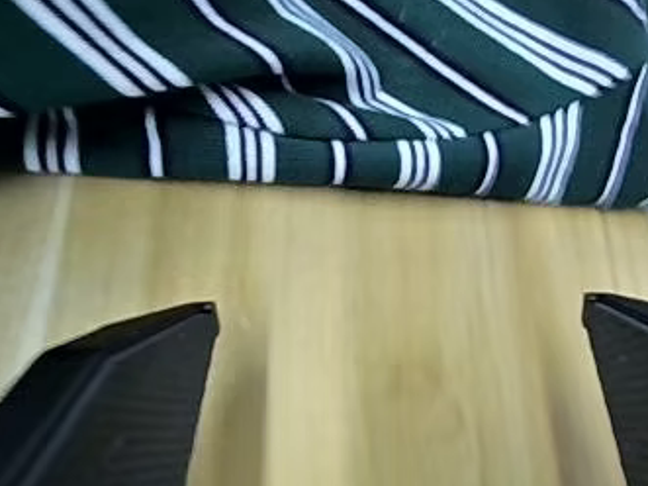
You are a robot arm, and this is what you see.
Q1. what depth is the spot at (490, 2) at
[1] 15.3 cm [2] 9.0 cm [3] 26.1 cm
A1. [1] 15.3 cm

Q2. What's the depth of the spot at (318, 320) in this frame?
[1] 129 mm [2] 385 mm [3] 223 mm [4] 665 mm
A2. [1] 129 mm

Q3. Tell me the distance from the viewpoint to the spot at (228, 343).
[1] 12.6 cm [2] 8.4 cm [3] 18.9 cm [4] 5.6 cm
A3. [1] 12.6 cm

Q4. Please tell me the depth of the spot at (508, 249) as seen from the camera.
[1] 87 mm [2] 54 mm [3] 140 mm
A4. [3] 140 mm

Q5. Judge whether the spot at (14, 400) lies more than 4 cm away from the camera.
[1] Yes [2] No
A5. [1] Yes

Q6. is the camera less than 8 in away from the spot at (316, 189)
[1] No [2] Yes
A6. [2] Yes

